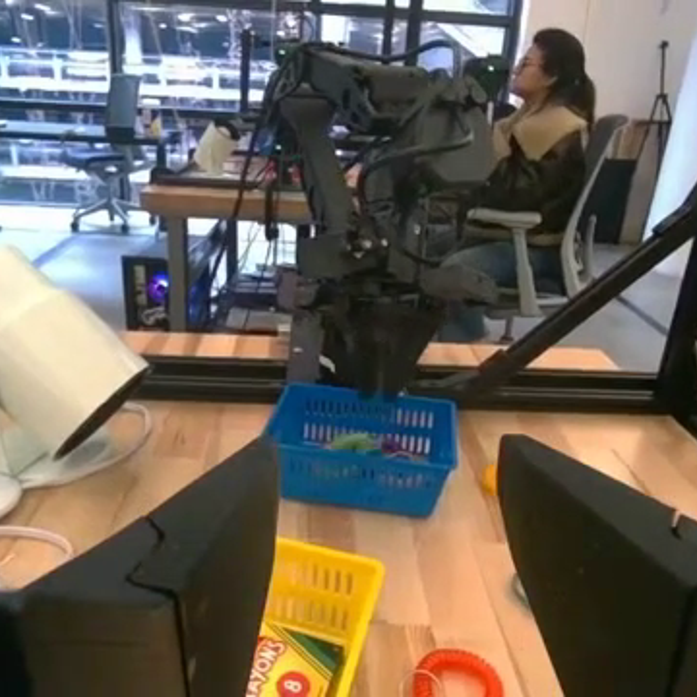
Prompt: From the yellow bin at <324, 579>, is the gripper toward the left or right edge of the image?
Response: Right.

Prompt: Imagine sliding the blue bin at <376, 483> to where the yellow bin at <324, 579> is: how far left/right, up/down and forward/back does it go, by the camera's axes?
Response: Left 3.8 cm / down 3.4 cm / back 11.5 cm.

